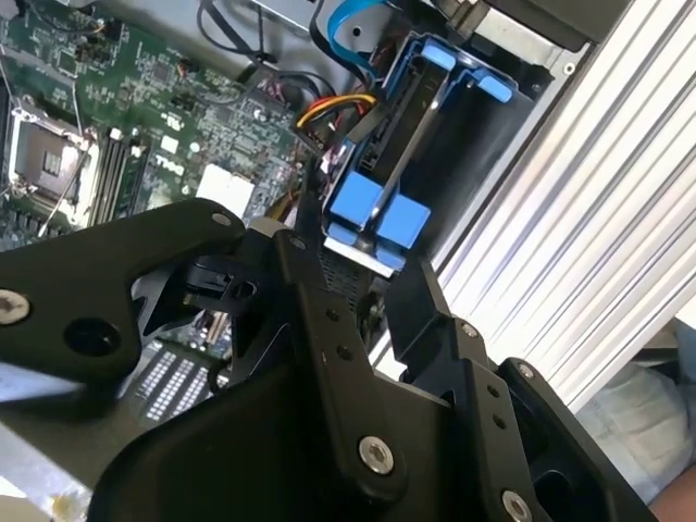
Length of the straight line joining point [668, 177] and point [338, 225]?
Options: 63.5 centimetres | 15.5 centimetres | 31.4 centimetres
31.4 centimetres
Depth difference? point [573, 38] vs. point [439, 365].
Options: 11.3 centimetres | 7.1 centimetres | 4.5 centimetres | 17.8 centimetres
7.1 centimetres
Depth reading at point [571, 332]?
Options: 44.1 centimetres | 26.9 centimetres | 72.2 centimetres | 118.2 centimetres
44.1 centimetres
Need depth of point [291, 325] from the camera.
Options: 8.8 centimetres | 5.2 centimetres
8.8 centimetres
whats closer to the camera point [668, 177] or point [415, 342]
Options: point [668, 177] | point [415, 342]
point [415, 342]
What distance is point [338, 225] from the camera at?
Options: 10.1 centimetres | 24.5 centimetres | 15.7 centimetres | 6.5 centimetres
24.5 centimetres
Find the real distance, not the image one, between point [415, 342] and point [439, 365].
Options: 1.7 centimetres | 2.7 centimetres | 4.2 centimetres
1.7 centimetres
